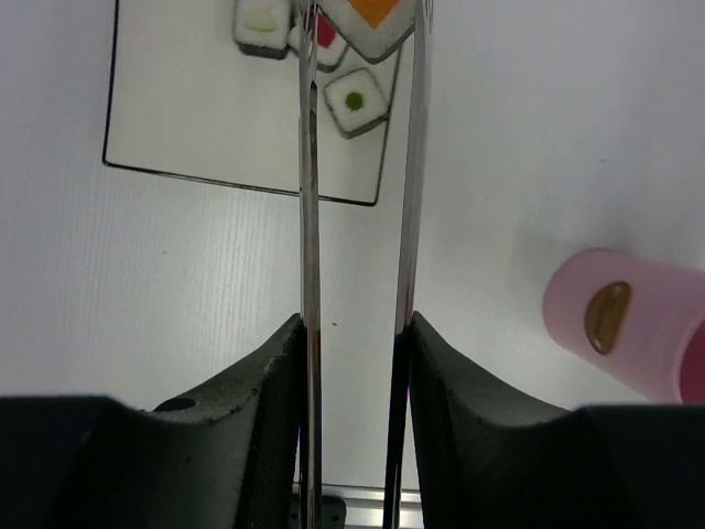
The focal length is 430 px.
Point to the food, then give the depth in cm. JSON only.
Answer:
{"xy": [354, 103], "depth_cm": 33.1}

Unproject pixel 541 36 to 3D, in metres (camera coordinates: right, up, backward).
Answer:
(0.158, 0.198, -0.369)

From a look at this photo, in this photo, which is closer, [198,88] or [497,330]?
[198,88]

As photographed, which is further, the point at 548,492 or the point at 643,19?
the point at 643,19

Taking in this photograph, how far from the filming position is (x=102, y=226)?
1.160ft

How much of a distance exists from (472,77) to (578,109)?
0.104m

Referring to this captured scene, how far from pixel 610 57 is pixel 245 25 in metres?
0.315

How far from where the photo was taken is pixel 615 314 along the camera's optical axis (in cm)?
31.8

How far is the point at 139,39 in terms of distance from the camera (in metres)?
0.329

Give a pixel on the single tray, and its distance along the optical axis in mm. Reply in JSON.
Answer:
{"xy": [198, 110], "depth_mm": 343}

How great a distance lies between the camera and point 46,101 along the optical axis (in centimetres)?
33.2

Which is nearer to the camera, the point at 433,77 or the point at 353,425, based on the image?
the point at 433,77

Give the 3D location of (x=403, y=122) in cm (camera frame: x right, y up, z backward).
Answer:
(3.9, 12.3, -36.8)

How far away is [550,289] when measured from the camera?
40.5 centimetres

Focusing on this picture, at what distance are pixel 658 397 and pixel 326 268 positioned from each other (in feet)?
0.864

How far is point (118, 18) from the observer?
0.325 meters

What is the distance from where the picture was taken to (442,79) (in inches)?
14.39

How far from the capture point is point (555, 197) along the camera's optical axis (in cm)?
39.6

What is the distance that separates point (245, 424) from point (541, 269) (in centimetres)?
39.2
